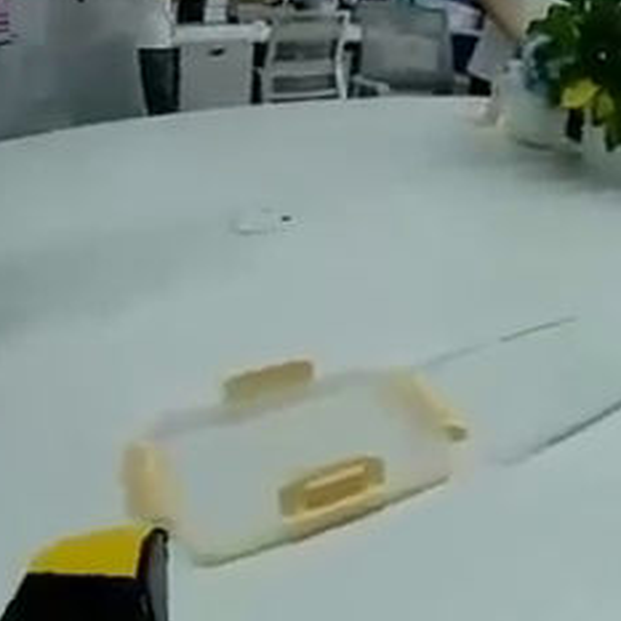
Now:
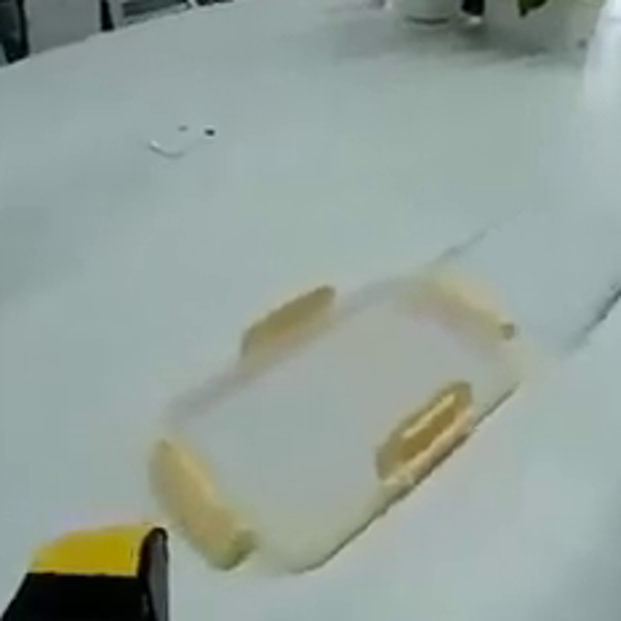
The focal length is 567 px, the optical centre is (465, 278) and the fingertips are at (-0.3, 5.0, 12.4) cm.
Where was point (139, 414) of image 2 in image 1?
[136, 423]
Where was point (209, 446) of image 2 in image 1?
[174, 459]
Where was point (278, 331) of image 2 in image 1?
[259, 388]
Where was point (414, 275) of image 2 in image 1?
[396, 371]
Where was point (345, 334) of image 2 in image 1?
[322, 405]
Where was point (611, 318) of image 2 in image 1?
[566, 443]
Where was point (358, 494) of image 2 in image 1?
[268, 525]
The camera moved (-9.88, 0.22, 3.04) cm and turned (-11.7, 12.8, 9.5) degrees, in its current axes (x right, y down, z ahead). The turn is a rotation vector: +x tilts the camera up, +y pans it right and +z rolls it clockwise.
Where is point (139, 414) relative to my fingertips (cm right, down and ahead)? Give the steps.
In image 1: (136, 423)
Lens distortion: too large to triangulate
Estimated depth ≈ 24.6 cm
Right of the camera ≈ -16.5 cm
Down from the camera ≈ 6.9 cm
From the fingertips = (right, down, depth) − fingertips = (-16.5, 6.9, 24.6) − (-0.3, 5.0, 12.4) = (-16.2, 1.9, 12.2) cm
Between the fingers? no
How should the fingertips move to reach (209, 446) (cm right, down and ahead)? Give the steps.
In image 1: (174, 459)
Lens distortion: too large to triangulate
Estimated depth ≈ 24.1 cm
Right of the camera ≈ -12.2 cm
Down from the camera ≈ 8.0 cm
From the fingertips = (right, down, depth) − fingertips = (-12.2, 8.0, 24.1) − (-0.3, 5.0, 12.4) = (-11.9, 3.0, 11.7) cm
Between the fingers? no
